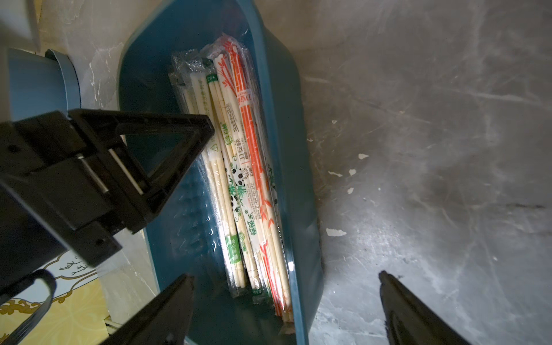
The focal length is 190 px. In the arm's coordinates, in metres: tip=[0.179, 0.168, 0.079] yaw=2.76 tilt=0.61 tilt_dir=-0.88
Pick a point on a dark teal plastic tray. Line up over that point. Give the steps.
Dark teal plastic tray: pixel (185, 24)
Going straight down, the gripper lands at: (292, 268)
Offset right in the image ≈ -0.096 m
Offset up in the image ≈ 0.139 m
Image right, in the arm's axes = (cos(yaw), sin(yaw)) = (cos(2.76), sin(2.76)) = (-0.928, 0.372)
Image up, in the arm's axes = (-sin(yaw), cos(yaw)) = (-0.372, -0.928)
Move = offset right × image right + offset up × image up = -0.096 × (-0.928, 0.372) + 0.139 × (-0.372, -0.928) = (0.037, -0.165) m
Goal = tip + move = (0.179, 0.168) + (0.037, -0.165) = (0.216, 0.003) m
Length of the move = √(0.037² + (-0.165)²) = 0.169 m
Lined up before the move (within 0.02 m)? 0.169 ≥ 0.02, so no
